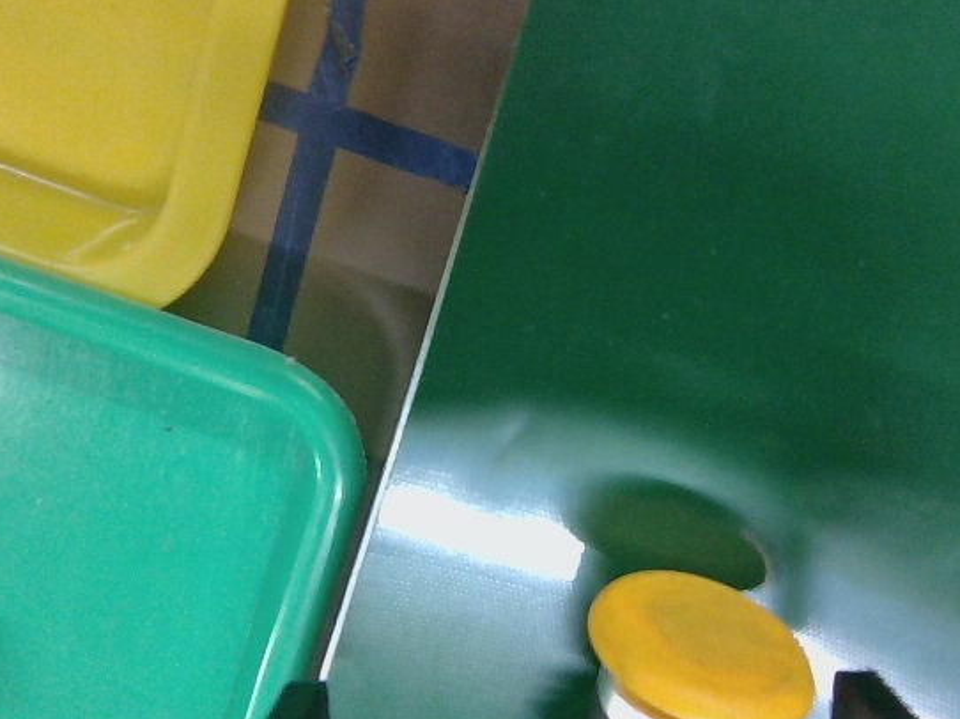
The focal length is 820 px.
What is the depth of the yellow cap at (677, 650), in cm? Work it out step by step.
Actual size ≈ 3.7 cm
Endpoints: (589, 633), (812, 677)
Size in the image = √((812 − 589)² + (677 − 633)²) = 227 px
Distance = focal length × actual size / size in the image = 820 × 3.7 / 227 = 13.4 cm
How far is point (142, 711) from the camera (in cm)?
24.3
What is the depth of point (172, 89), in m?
0.199
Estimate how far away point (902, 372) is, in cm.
14.0
